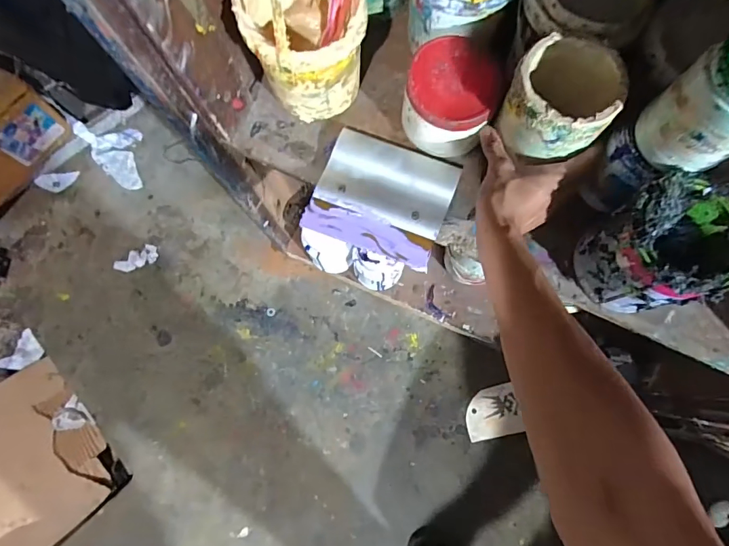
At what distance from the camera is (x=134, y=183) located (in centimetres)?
111.4

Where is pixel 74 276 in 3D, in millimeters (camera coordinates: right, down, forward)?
(-668, 9, 1051)

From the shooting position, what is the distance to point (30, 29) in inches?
35.52

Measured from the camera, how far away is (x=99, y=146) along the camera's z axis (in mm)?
1152

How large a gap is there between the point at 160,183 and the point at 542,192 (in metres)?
0.981

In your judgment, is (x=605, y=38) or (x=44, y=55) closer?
(x=605, y=38)

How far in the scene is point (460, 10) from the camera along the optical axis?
1.452ft

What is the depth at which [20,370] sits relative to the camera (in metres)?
1.099

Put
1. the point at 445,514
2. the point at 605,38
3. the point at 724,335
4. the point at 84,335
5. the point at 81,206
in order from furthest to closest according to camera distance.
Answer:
the point at 81,206 > the point at 84,335 > the point at 445,514 > the point at 724,335 > the point at 605,38

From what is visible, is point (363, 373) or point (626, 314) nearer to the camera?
point (626, 314)

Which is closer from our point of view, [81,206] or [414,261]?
[414,261]

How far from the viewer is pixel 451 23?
0.468m

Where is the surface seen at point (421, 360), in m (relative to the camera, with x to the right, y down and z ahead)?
(0.128, 0.192, 0.951)

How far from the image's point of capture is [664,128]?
0.360 m

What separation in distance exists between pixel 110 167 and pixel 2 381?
58.1cm

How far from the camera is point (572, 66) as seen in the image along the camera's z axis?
1.486 ft

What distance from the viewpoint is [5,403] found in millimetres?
1084

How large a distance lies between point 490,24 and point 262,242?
27.36 inches

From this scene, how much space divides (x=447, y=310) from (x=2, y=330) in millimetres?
1068

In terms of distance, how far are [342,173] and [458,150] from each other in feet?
0.445

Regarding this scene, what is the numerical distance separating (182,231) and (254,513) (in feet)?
2.128

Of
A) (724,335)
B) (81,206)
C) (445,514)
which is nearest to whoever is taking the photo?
(724,335)

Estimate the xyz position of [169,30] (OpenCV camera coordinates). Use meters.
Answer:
(-0.167, -0.210, 0.388)
